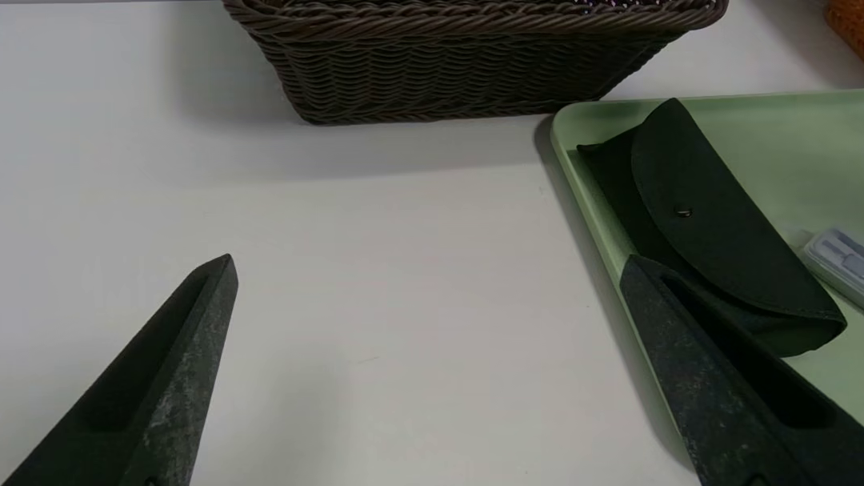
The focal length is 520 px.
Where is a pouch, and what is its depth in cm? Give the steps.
Location: (707, 231)
Edge pixels: (625, 133), (794, 354)
Size in pixels = sqrt((794 - 625)^2 + (354 - 133)^2) = 278 px
Actual size ≈ 16.2 cm
Distance = focal length * actual size / size in pixels = 520 * 16.2 / 278 = 30.3 cm
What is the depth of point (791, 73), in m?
0.432
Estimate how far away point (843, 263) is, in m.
0.310
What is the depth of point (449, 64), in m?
0.312
